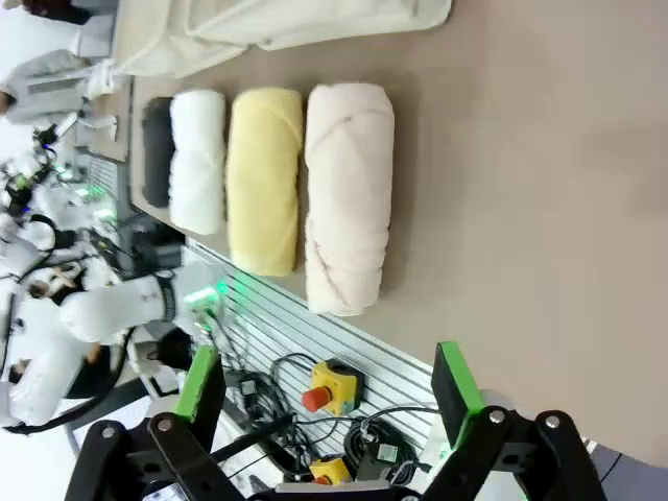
What is the Euclidean distance between the slotted metal rail at (x=271, y=323) and the red button at (x=314, y=399), in cm? Leave out the unit. 24.3
how far away is the red button at (x=314, y=399) from the camera in this shot
Use cm. Leave out the unit. 59.3
Determine whether the slotted metal rail at (x=271, y=323) or the spot at (x=540, y=429) is closer to the camera. spot at (x=540, y=429)
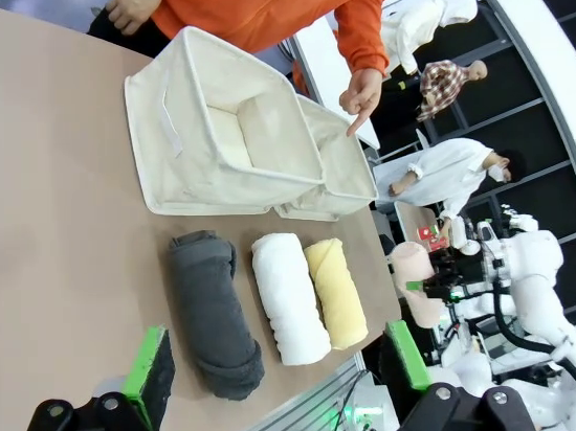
What is the Euclidean distance between the grey towel at (x=212, y=311) and the spot at (x=563, y=15), in cm? Leave out the unit. 473.7
how far away is the grey towel at (x=212, y=311) from the camera in this shot
Use cm. Leave out the unit. 41.9
Determine whether the spot at (x=151, y=296) or the spot at (x=94, y=286) is closer to the camera. spot at (x=94, y=286)
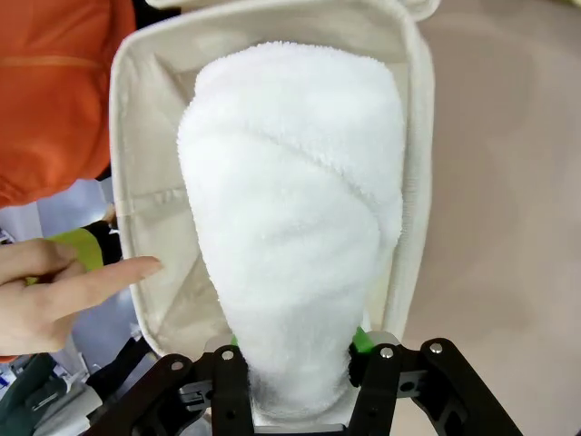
What is the Euclidean distance between the spot at (x=317, y=336) and the white rolled terry towel at (x=295, y=228), in cm? Leave out the unit. 4.1
how far away is the white rolled terry towel at (x=295, y=228) from the camera in this shot
Use cm. Leave out the unit. 10.1
Determine whether the spot at (x=325, y=216) or the spot at (x=457, y=22) is closer to the camera. spot at (x=325, y=216)
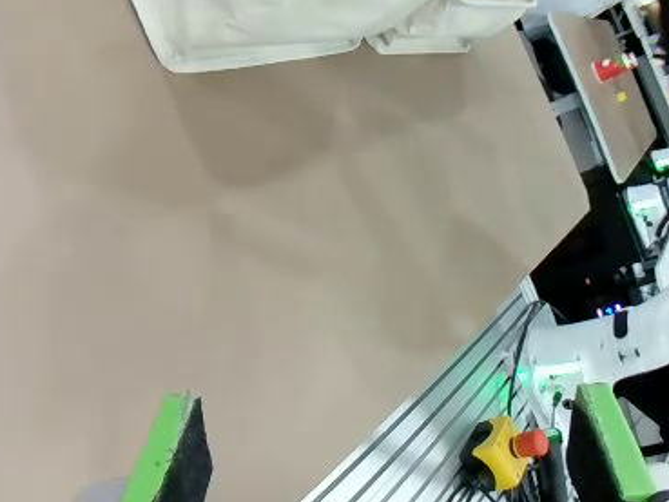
What is the Euclidean distance between the spot at (x=523, y=120) and the spot at (x=582, y=98), in cm? Leave out the unit. 105.5
how far away is the spot at (x=523, y=120) from the camera in this shot
Use cm. Leave out the unit. 100.9
Determine whether the spot at (x=582, y=98) or the spot at (x=86, y=470) is closer to the camera. spot at (x=86, y=470)
